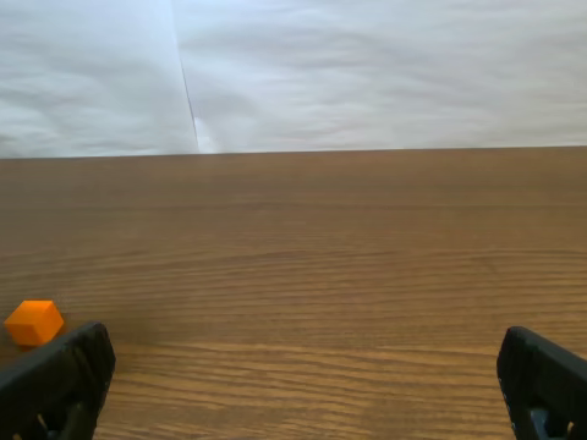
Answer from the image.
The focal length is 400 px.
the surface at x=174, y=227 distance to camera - 0.472 m.
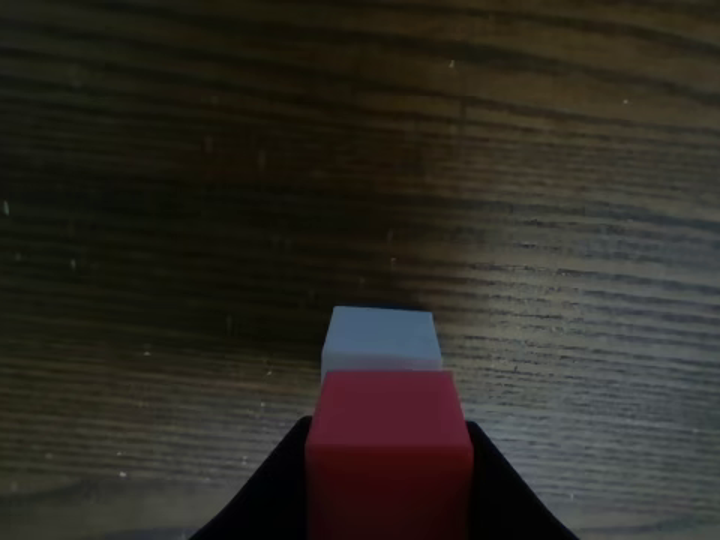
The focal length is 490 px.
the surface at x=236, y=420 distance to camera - 0.140 m.
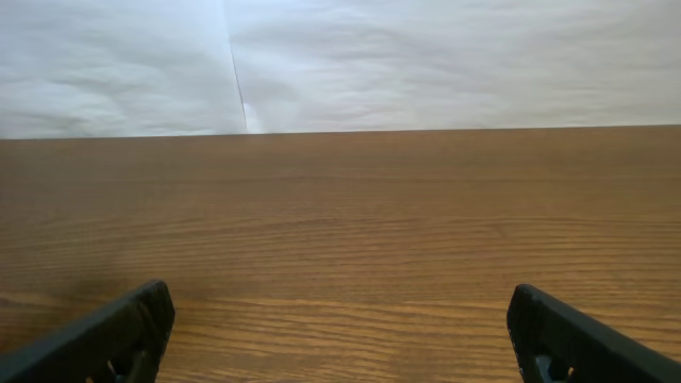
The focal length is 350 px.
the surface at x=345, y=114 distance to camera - 0.615 m.
